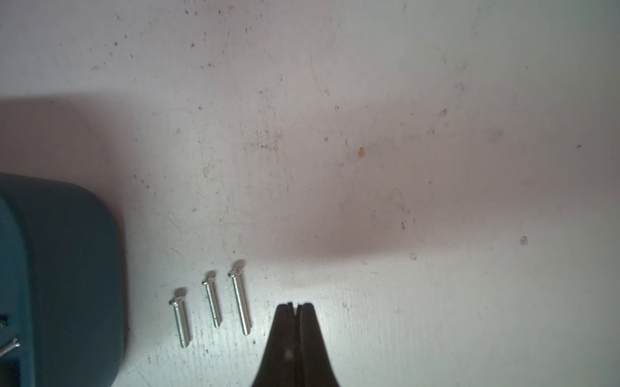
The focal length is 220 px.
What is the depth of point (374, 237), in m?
0.155
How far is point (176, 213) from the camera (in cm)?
15.4
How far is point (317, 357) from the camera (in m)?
0.065
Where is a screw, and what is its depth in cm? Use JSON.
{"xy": [177, 300], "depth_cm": 14.9}
